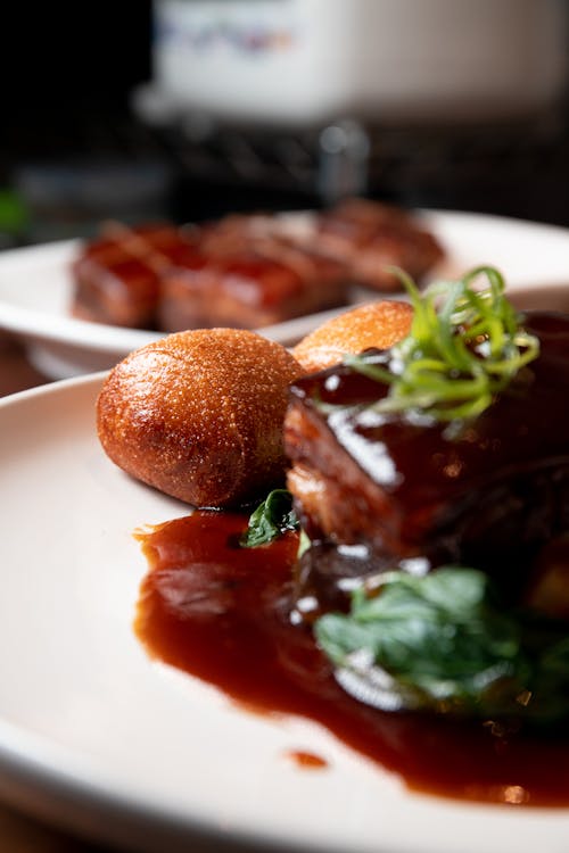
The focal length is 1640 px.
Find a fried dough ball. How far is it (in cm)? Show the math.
Pixel: (199, 415)
Opposite edges: (99, 427), (286, 404)
Size in pixels = √((286 - 99)² + (427 - 404)²) = 188 px
Actual size ≈ 4.6 cm
Distance from the camera = focal length × actual size / size in pixels = 1640 × 4.6 / 188 = 40.1 cm
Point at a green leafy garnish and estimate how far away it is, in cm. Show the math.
Pixel: (454, 348)
Opposite edges: (377, 410), (511, 305)
Size in pixels = √((511 - 377)² + (410 - 305)²) = 170 px
Actual size ≈ 3.6 cm
Distance from the camera = focal length × actual size / size in pixels = 1640 × 3.6 / 170 = 34.7 cm
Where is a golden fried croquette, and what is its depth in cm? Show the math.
Pixel: (354, 333)
Opposite edges: (295, 357), (412, 309)
Size in pixels = √((412 - 295)² + (357 - 309)²) = 126 px
Actual size ≈ 3.3 cm
Distance from the camera = focal length × actual size / size in pixels = 1640 × 3.3 / 126 = 43.0 cm
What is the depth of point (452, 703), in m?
0.322
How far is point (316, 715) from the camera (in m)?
0.321
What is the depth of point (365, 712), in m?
0.322
